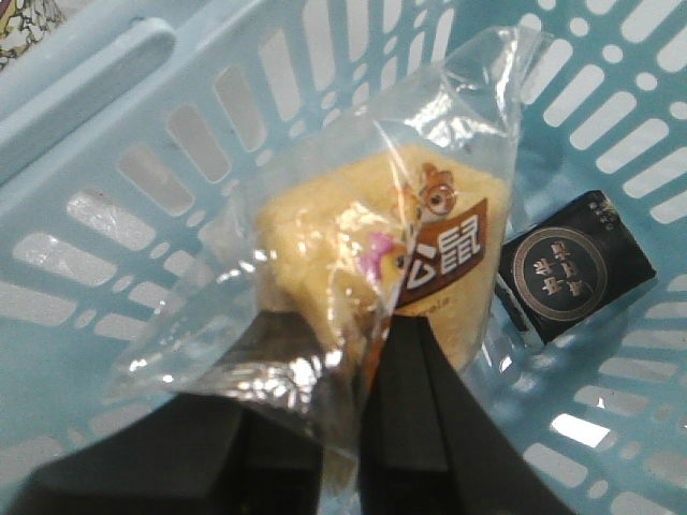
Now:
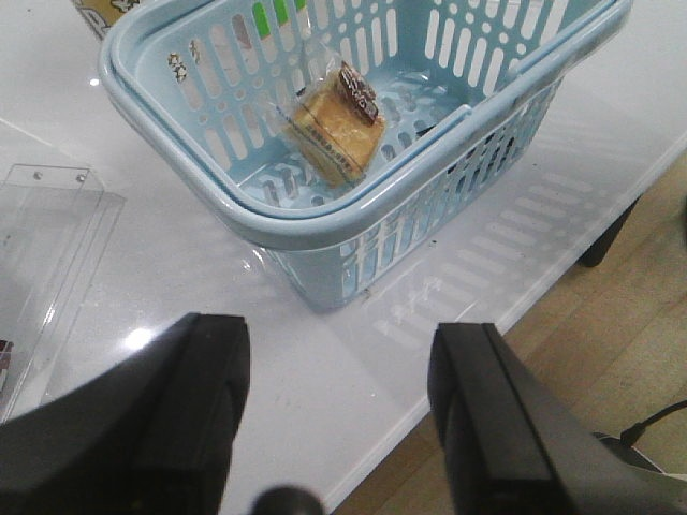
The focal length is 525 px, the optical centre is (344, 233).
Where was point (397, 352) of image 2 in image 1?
out of view
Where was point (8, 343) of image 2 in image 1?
out of view
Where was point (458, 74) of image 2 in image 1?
[549, 123]
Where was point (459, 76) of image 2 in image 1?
[552, 129]
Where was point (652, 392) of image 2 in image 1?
hidden
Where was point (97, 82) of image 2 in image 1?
out of view
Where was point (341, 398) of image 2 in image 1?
out of view
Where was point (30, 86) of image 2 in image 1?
out of view
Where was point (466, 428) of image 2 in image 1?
on the gripper
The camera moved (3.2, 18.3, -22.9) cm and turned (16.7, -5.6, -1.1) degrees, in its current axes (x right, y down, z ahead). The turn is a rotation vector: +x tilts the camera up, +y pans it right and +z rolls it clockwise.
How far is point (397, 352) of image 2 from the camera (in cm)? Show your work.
In image 1: out of view, so can't triangulate
Depth ~ 41.5 cm
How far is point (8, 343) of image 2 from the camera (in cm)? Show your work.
In image 1: out of view, so can't triangulate
Depth ~ 42.0 cm
